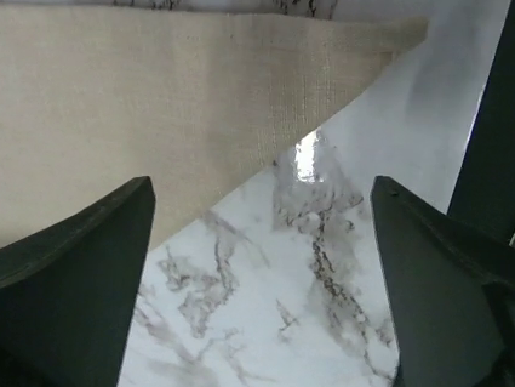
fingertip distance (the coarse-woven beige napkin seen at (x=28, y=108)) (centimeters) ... 14
